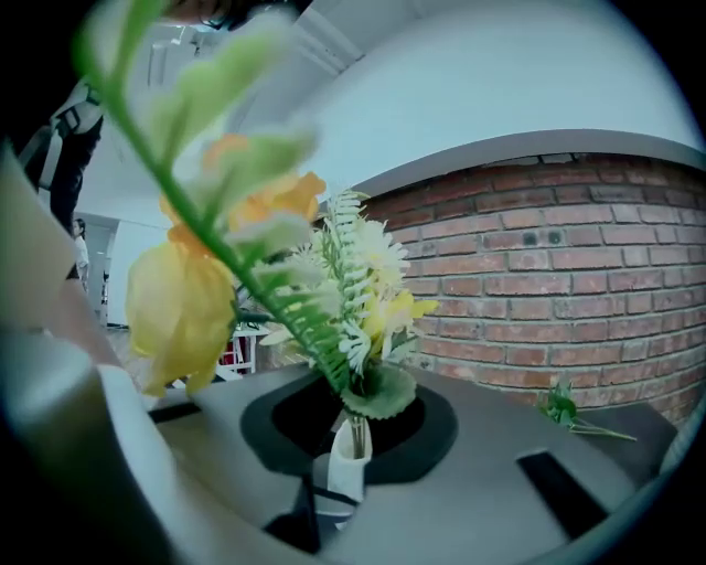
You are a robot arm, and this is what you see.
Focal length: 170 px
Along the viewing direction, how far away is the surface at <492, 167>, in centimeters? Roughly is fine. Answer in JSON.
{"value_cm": 36}
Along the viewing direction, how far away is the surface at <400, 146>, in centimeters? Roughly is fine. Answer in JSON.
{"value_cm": 42}
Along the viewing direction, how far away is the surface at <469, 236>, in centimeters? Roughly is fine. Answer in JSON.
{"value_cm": 41}
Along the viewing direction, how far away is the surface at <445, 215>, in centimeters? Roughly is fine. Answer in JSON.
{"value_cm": 46}
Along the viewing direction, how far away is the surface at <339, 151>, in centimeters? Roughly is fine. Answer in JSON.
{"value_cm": 62}
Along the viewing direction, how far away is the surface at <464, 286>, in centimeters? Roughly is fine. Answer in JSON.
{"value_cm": 41}
